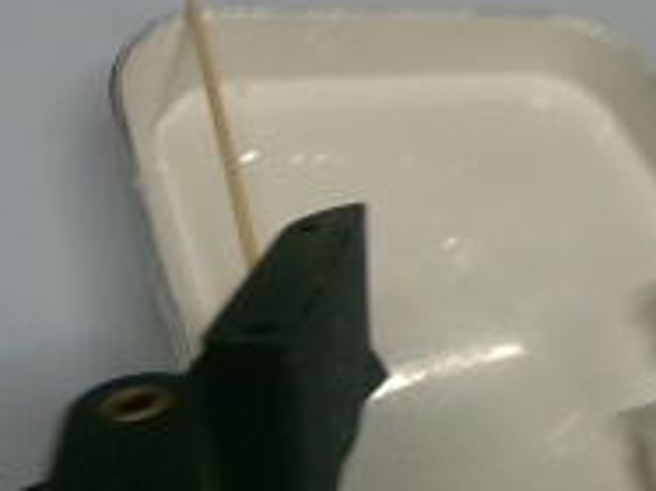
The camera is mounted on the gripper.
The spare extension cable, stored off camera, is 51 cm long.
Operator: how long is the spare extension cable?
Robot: 51 cm
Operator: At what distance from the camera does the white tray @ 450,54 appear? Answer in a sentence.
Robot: The white tray @ 450,54 sits about 21.5 cm away.
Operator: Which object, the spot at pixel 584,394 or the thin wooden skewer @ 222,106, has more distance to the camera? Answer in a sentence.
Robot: The thin wooden skewer @ 222,106, it's more distant.
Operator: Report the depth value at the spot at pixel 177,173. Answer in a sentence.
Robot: It's roughly 18.0 cm from the lens.
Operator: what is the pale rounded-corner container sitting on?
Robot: It's sitting on a plain grey-blue surface.
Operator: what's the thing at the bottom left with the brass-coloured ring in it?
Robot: It's a black part that looks like a piece of the gripper, with a brass-coloured insert in it.
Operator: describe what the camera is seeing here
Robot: A black gripper part is in front of a shiny off-white tray with rounded corners, with a thin wooden stick at the upper left, all on a plain grey-blue surface.
